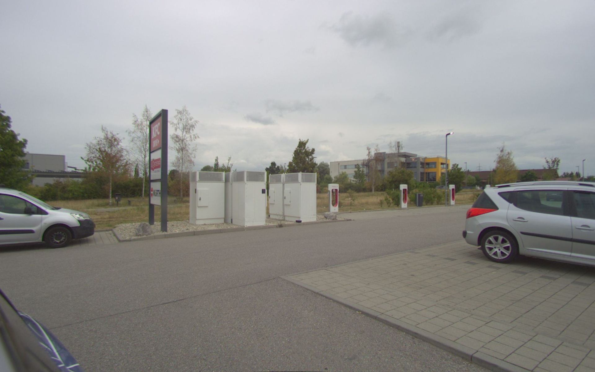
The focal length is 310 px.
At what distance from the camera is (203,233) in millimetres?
11311

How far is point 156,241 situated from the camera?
1041cm

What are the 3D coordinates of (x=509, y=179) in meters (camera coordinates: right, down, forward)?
(39.46, -1.06, 56.48)

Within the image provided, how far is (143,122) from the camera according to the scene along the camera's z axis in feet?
99.1

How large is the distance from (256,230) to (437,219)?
9801 millimetres

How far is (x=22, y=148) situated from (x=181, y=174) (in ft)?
49.1

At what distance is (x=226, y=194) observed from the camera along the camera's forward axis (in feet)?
46.0

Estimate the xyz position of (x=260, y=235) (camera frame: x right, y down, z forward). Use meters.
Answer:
(-1.16, 1.74, 10.92)

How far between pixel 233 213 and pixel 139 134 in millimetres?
21923

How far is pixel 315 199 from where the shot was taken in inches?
576

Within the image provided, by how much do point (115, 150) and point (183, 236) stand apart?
2032cm

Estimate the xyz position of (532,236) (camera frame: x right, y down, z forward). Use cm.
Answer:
(422, 87, 544)

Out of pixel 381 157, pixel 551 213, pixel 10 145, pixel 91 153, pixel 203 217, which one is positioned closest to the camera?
pixel 551 213

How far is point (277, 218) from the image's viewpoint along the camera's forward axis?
1571 centimetres

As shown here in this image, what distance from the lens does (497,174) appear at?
193ft

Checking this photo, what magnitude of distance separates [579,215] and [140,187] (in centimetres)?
3613

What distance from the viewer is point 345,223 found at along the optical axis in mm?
14962

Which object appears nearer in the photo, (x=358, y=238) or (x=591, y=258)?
(x=591, y=258)

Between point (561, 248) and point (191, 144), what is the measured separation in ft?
99.0

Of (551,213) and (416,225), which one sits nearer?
(551,213)

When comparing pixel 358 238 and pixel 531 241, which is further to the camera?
pixel 358 238

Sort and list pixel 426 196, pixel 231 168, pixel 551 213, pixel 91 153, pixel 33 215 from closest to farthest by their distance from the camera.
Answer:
pixel 551 213, pixel 33 215, pixel 91 153, pixel 426 196, pixel 231 168

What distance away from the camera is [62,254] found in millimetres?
7961
